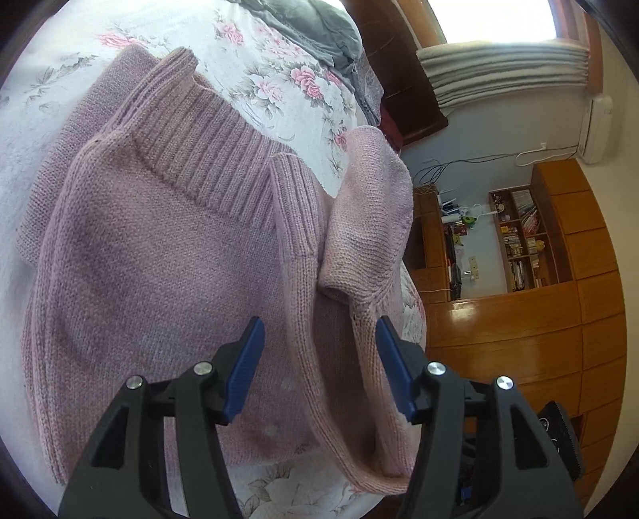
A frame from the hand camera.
Compute the depth of point (451, 347) in camera coordinates.
Answer:
167.9 cm
By how much does the camera's distance to point (443, 339) exceed its distance to point (126, 141)?
Answer:
165.9 cm
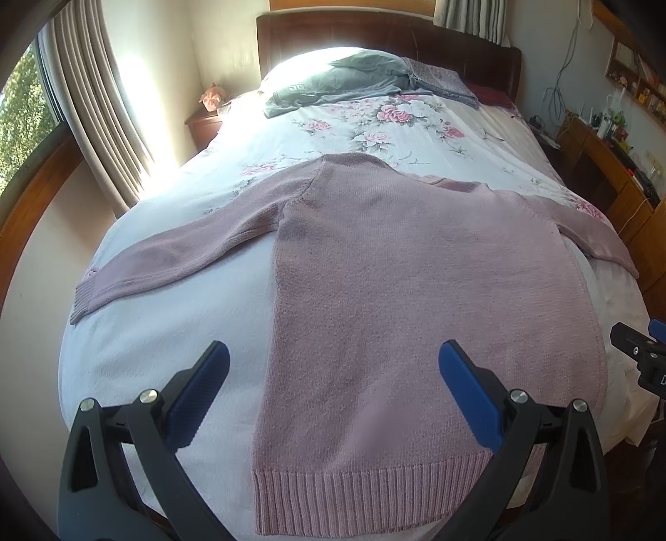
Compute the depth of point (343, 230) in camera coordinates.
Answer:
32.7 cm
By how much does the camera's distance to point (218, 92) exceed its distance to point (513, 349)?
Answer:
106.7 cm
